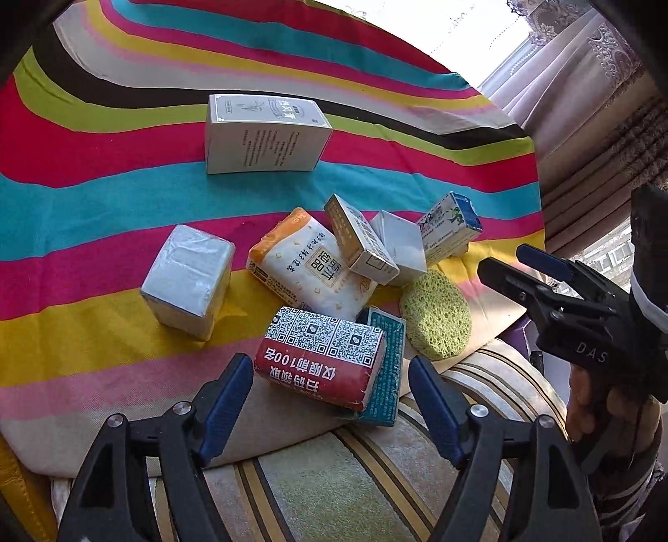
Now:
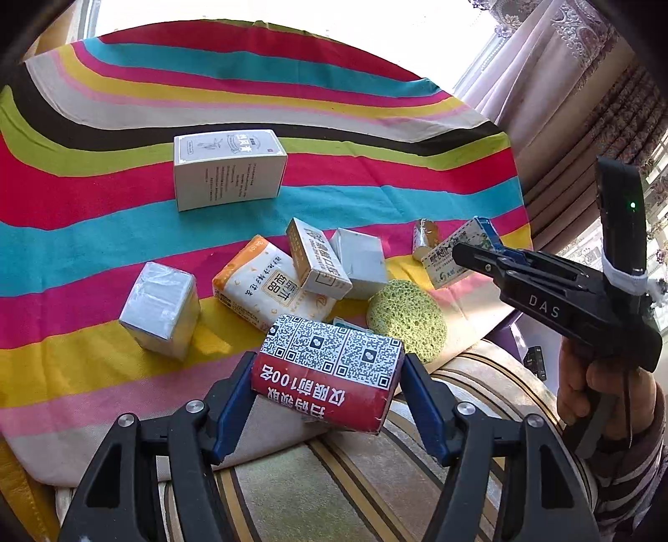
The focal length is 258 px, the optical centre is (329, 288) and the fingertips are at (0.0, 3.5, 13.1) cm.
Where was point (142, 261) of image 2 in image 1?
[166, 224]
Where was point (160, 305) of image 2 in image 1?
[193, 275]
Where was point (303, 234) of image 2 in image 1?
[348, 212]
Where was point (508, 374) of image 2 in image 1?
[522, 372]
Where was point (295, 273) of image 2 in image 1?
[340, 252]
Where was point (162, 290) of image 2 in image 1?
[195, 258]
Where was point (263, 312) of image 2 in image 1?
[305, 290]
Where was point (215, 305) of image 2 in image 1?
[246, 279]
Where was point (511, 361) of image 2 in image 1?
[523, 361]
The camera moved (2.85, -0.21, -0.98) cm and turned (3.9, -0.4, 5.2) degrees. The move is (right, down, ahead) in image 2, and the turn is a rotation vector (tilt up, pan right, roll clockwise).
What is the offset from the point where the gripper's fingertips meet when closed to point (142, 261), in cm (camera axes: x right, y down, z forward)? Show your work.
Same point in image 1: (166, 224)
Lens distortion: too large to triangulate
Estimated depth ≈ 15.9 cm
Right of the camera ≈ -14.4 cm
Down from the camera ≈ -2.1 cm
From the fingertips = (right, down, depth) − fingertips = (-14.4, -2.1, 15.9) − (0.0, 3.5, 13.1) = (-14.4, -5.6, 2.8) cm
Between the fingers? no
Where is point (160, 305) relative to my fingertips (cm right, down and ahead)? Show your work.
Same point in image 1: (193, 275)
Lens distortion: too large to triangulate
Estimated depth ≈ 11.3 cm
Right of the camera ≈ -8.8 cm
Down from the camera ≈ 0.9 cm
From the fingertips = (right, down, depth) − fingertips = (-8.8, 0.9, 11.3) − (0.0, 3.5, 13.1) = (-8.8, -2.6, -1.8) cm
Between the fingers? no
